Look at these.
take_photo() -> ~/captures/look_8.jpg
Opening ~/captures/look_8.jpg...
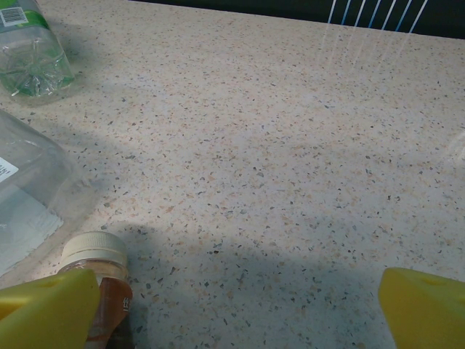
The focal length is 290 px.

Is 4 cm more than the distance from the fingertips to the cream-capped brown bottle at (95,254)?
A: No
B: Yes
A

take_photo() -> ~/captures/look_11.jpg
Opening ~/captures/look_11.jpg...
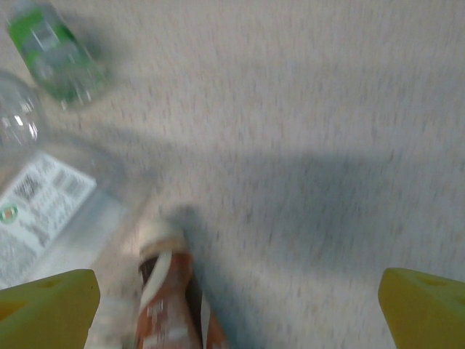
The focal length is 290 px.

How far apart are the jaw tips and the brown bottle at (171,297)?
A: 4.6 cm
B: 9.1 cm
B

